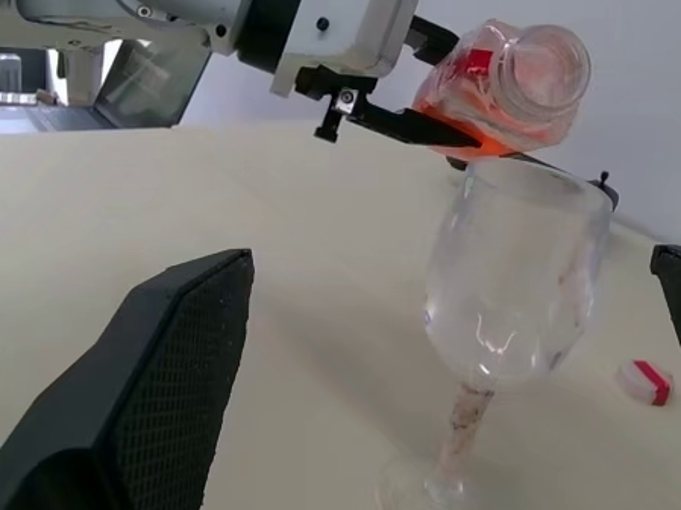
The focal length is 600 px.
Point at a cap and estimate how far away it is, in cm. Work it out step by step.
Location: (645, 380)
Edges: (619, 369), (671, 395)
Size in the image = √((671 − 619)² + (395 − 369)²) = 58 px
Physical size ≈ 3.8 cm
Depth = focal length × physical size / size in the image = 600 × 3.8 / 58 = 39.3 cm
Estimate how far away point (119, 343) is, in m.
0.069
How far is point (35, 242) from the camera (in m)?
0.445
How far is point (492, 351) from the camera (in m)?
0.229
